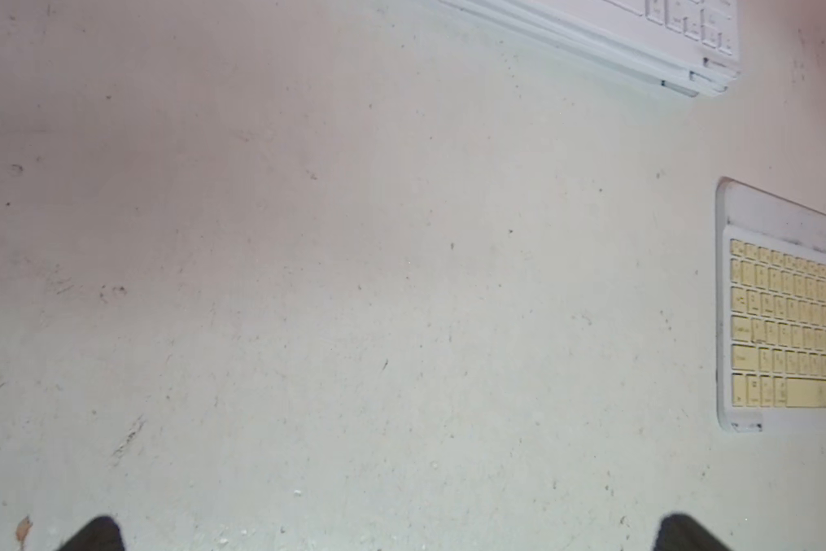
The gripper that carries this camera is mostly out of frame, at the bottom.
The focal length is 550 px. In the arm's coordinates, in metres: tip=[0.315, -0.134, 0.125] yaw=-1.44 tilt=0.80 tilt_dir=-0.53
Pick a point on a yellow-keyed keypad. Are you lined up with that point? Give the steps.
Yellow-keyed keypad: at (804, 318)
Where the gripper would land if lowered straight down: (218, 437)
Offset right in the picture ≈ 0.408 m
Offset up in the picture ≈ 0.035 m
Picture right, in the arm's axes = (cos(yaw), sin(yaw)) = (cos(-1.44), sin(-1.44)) = (0.130, -0.991)
Picture up, in the arm's axes = (-sin(yaw), cos(yaw)) = (0.991, 0.130)
Move = offset right * picture right + offset up * picture up = 0.408 * (0.130, -0.991) + 0.035 * (0.991, 0.130) = (0.088, -0.400) m
Target = tip + move = (0.315, -0.134) + (0.088, -0.400) = (0.403, -0.534) m
Length of the move = sqrt(0.088^2 + (-0.400)^2) = 0.410 m
Lined up (within 0.02 m)? 0.410 >= 0.02, so no
